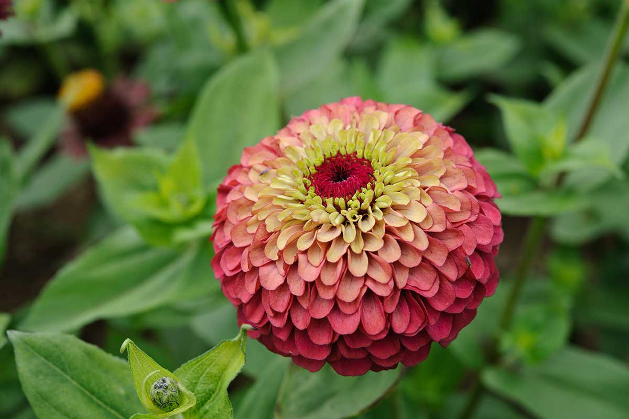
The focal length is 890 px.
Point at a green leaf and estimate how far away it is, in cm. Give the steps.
Pixel: (118, 282)
Edge pixels: (20, 325), (210, 255)
Size in pixels = sqrt((210 - 20)^2 + (325 - 255)^2) = 202 px
Physical size ≈ 6.9 cm
Distance = focal length * physical size / size in pixels = 890 * 6.9 / 202 = 30.4 cm
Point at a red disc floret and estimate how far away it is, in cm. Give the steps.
Pixel: (342, 176)
Edge pixels: (312, 185), (371, 167)
Size in pixels = sqrt((371 - 312)^2 + (185 - 167)^2) = 62 px
Physical size ≈ 1.6 cm
Distance = focal length * physical size / size in pixels = 890 * 1.6 / 62 = 23.0 cm
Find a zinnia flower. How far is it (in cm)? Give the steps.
Pixel: (358, 235)
Edge pixels: (214, 271), (494, 205)
Size in pixels = sqrt((494 - 214)^2 + (271 - 205)^2) = 288 px
Physical size ≈ 7.2 cm
Distance = focal length * physical size / size in pixels = 890 * 7.2 / 288 = 22.2 cm
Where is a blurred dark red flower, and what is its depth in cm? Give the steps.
Pixel: (103, 110)
Edge pixels: (69, 119), (150, 95)
Size in pixels = sqrt((150 - 69)^2 + (119 - 95)^2) = 84 px
Physical size ≈ 3.9 cm
Distance = focal length * physical size / size in pixels = 890 * 3.9 / 84 = 41.3 cm
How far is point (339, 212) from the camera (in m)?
0.228
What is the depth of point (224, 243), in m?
0.230
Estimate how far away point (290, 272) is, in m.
0.221
